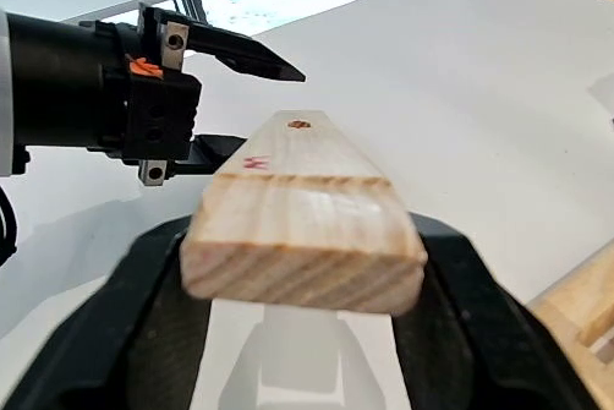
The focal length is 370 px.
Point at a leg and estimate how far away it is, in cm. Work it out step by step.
Location: (301, 198)
Opposite edges: (201, 199), (410, 219)
Apparent size = sqrt((410 - 201)^2 + (219 - 199)^2) = 210 px
True size: about 4.1 cm
Depth = focal length * true size / apparent size = 370 * 4.1 / 210 = 7.2 cm
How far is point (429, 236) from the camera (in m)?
0.071
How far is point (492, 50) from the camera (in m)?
0.361
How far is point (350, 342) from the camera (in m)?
0.183
